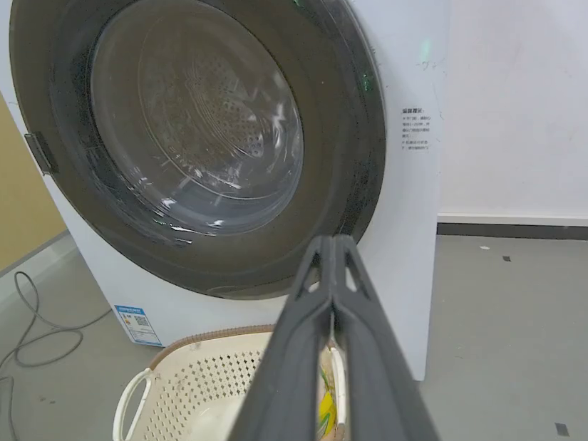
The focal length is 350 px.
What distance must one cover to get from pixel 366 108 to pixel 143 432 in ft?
1.729

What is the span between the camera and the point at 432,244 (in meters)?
0.439

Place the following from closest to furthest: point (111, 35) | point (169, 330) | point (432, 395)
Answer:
point (111, 35), point (432, 395), point (169, 330)

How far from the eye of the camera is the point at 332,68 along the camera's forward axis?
0.338 m

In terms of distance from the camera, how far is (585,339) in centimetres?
62.0

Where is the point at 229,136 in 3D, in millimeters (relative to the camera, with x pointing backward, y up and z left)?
(-505, 118, 90)

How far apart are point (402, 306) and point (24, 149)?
1176mm

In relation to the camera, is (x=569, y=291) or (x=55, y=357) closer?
(x=569, y=291)

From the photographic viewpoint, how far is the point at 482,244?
3.052 ft

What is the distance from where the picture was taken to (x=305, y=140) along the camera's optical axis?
399 mm

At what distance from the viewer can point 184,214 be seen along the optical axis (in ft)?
1.856

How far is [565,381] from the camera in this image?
1.834 ft

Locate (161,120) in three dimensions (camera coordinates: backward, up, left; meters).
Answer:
(-0.521, 0.143, 0.189)

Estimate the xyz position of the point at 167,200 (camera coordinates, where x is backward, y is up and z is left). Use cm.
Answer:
(-56.9, 3.1, 19.7)

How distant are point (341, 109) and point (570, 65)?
68.3cm

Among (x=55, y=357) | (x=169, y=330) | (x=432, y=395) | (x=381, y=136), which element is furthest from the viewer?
(x=55, y=357)

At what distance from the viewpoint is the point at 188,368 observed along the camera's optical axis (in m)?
0.605

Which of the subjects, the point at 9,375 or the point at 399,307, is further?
the point at 9,375

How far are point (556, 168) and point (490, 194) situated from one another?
165 mm

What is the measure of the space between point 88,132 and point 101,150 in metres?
0.029

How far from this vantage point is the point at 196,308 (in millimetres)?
649

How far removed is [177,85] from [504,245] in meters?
0.882

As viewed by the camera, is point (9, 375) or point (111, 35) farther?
point (9, 375)
